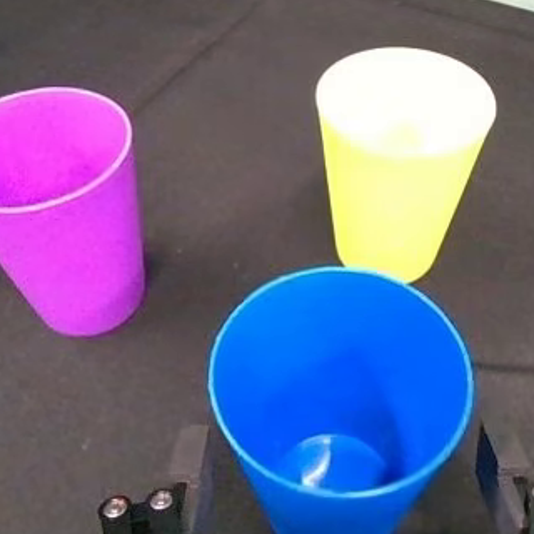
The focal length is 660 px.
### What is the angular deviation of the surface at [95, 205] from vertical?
~7 degrees.

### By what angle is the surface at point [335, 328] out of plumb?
~7 degrees.

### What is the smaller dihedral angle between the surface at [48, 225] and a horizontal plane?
~83 degrees.

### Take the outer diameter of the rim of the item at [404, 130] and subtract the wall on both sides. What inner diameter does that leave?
~6 cm.

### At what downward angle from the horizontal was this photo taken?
~50 degrees.

